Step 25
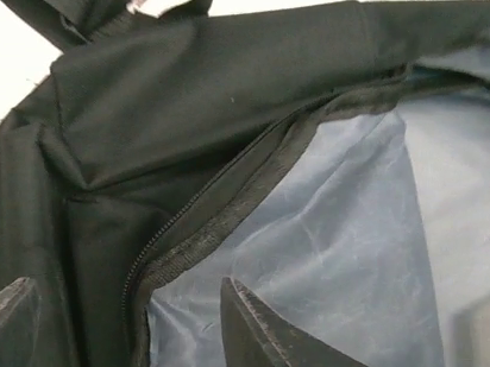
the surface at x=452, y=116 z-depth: 335 mm.
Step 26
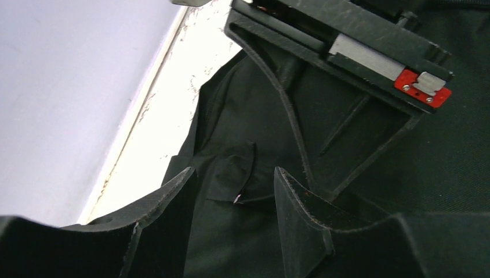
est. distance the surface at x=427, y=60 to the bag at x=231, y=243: 171 mm.
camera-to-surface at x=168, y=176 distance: 263 mm.
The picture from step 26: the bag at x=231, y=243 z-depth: 195 mm.
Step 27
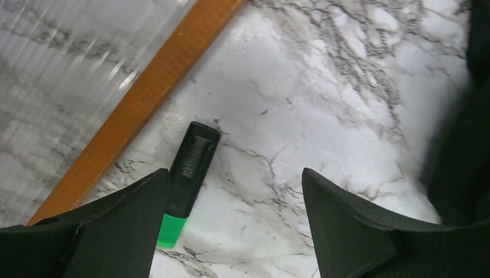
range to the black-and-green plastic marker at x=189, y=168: 184 mm.
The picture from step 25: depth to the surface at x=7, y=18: 264 mm.
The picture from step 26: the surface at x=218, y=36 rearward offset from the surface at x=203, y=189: 209 mm.
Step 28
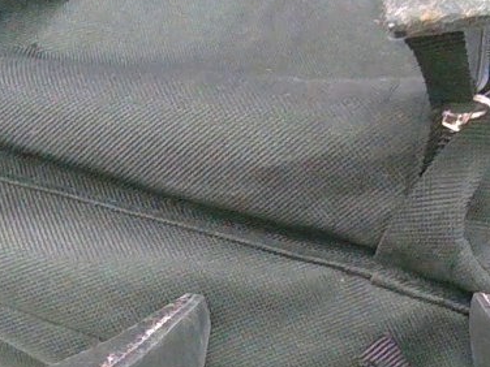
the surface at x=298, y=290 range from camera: 152 mm.
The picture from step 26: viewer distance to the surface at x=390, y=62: 99 mm.
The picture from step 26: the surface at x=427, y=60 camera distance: 94 mm.
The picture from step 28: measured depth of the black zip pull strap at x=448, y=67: 107 mm.
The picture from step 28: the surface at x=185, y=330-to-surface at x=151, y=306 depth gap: 26 mm.
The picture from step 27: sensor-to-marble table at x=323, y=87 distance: 180 mm.
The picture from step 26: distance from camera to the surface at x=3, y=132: 292 mm.
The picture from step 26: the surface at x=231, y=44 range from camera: 406 mm.
